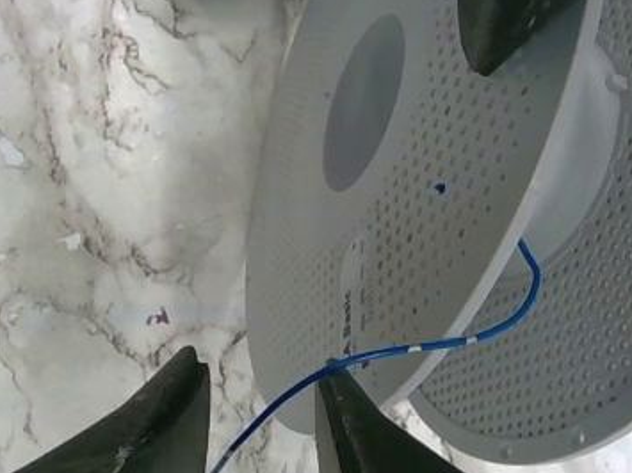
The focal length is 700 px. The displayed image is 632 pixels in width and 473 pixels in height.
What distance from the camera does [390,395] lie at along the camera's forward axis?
0.15 metres

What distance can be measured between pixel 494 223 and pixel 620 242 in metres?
0.06

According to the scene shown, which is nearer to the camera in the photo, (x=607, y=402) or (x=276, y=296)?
(x=607, y=402)

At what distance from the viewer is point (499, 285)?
0.21 metres

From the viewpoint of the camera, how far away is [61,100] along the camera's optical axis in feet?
0.92

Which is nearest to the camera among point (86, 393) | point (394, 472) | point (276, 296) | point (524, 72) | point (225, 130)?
point (394, 472)

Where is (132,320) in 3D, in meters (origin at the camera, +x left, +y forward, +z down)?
(0.075, 0.279, 0.034)

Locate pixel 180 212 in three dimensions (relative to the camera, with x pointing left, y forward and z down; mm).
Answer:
(57, 293, -10)

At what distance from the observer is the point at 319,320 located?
0.20 m

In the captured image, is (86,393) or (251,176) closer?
(86,393)

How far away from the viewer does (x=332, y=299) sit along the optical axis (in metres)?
0.19

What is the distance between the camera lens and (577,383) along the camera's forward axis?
0.18m

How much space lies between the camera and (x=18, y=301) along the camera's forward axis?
0.866ft

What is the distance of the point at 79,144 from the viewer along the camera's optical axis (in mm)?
281

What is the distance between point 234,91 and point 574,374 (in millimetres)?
191

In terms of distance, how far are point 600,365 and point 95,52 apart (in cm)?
22.6

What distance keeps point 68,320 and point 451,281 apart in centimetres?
18.2
